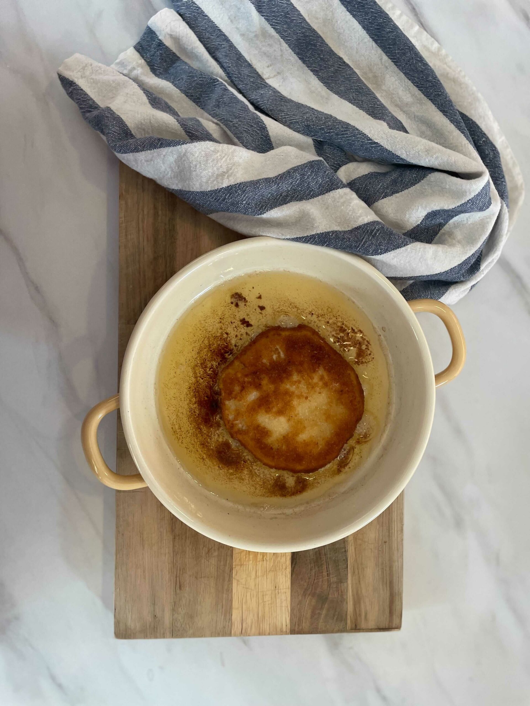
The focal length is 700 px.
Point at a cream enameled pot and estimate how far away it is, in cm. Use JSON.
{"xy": [362, 483], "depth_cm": 57.7}
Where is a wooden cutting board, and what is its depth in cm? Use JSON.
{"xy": [196, 563], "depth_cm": 58.8}
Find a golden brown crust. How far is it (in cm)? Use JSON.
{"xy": [291, 400], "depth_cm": 57.7}
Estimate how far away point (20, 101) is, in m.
0.604
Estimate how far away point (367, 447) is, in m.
0.588
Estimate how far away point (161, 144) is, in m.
0.536
